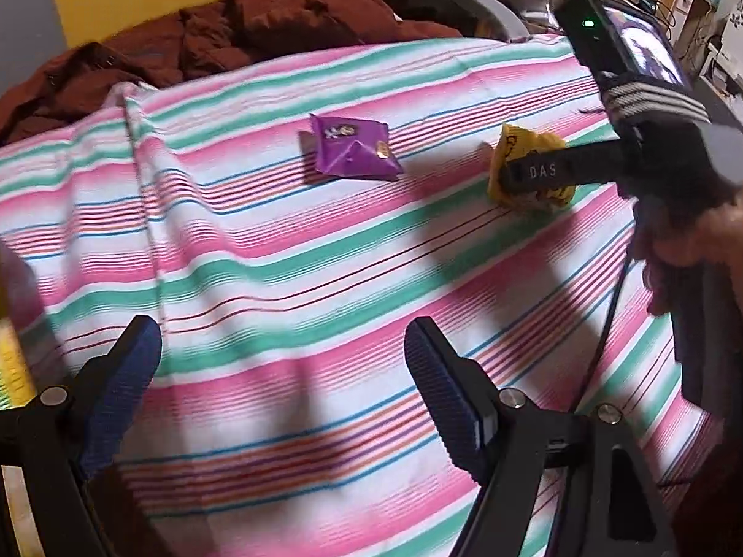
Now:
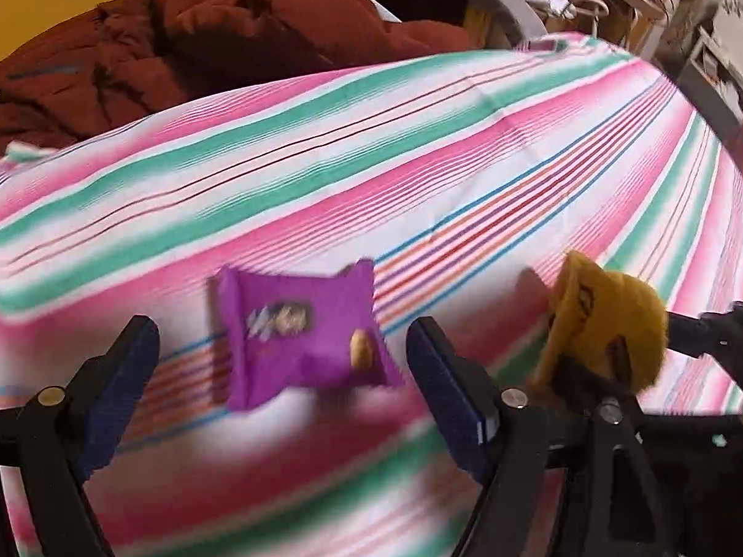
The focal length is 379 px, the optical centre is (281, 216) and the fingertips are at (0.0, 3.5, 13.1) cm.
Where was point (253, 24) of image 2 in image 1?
[316, 20]
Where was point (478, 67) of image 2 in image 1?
[459, 46]
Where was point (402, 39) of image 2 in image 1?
[409, 30]
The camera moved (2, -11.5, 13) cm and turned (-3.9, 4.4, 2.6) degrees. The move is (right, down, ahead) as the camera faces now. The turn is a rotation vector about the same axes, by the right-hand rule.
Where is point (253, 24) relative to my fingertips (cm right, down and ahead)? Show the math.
Same point in image 1: (316, 20)
Lens distortion: too large to triangulate
Estimated depth ≈ 25.0 cm
Right of the camera ≈ -2.0 cm
Down from the camera ≈ -13.9 cm
Offset = (right, down, depth) - fingertips = (-2.0, -13.9, 25.0) - (0.0, 3.5, 13.1) = (-2.0, -17.4, 11.9) cm
Between the fingers? no
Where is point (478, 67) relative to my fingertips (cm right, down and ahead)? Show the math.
Same point in image 1: (459, 46)
Lens distortion: too large to triangulate
Estimated depth ≈ 23.0 cm
Right of the camera ≈ 14.1 cm
Down from the camera ≈ -10.6 cm
Offset = (right, down, depth) - fingertips = (14.1, -10.6, 23.0) - (0.0, 3.5, 13.1) = (14.1, -14.1, 9.9) cm
Between the fingers? no
